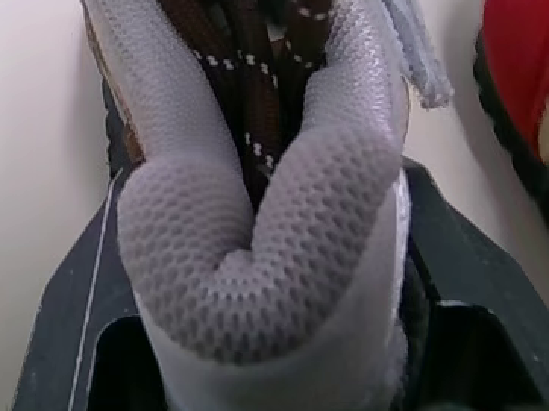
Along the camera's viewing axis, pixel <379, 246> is 0.061 m out.
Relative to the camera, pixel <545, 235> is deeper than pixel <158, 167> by 0.064 m.
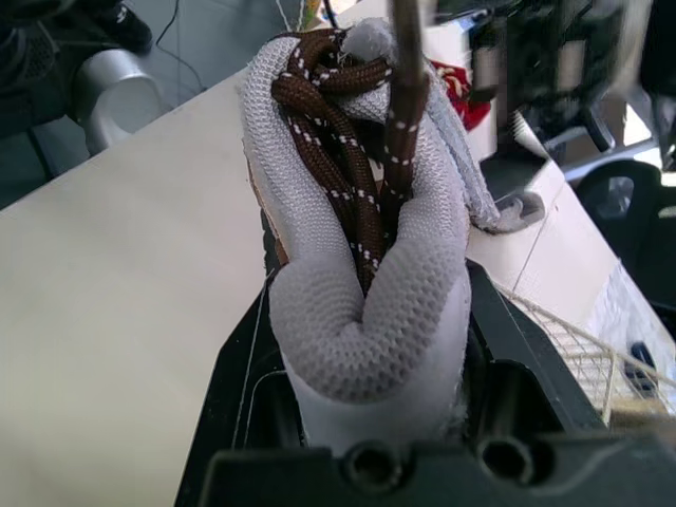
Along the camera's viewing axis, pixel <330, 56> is 0.077 m out.
